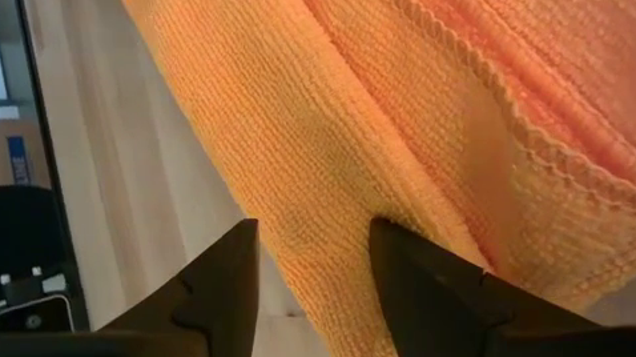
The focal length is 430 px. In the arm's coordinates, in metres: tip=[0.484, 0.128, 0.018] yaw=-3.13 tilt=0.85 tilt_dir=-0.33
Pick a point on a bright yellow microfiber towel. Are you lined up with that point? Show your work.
Bright yellow microfiber towel: pixel (441, 77)
Spot straight below the gripper: (343, 233)
Gap right in the image ≈ 0.021 m
Gap up in the image ≈ 0.040 m
Image right, in the arm's axes = (cos(yaw), sin(yaw)) = (cos(-3.13), sin(-3.13)) = (-1.000, -0.012)
Image up, in the arm's axes = (-sin(yaw), cos(yaw)) = (0.012, -1.000)
Move = gap right × image right + gap up × image up = 0.021 × (-1.000, -0.012) + 0.040 × (0.012, -1.000) = (-0.021, -0.040) m
New position = tip + move = (0.484, 0.128) + (-0.021, -0.040) = (0.463, 0.088) m
Length of the move = √((-0.021)² + (-0.040)²) = 0.045 m
Lined up (within 0.02 m)? 0.045 ≥ 0.02, so no
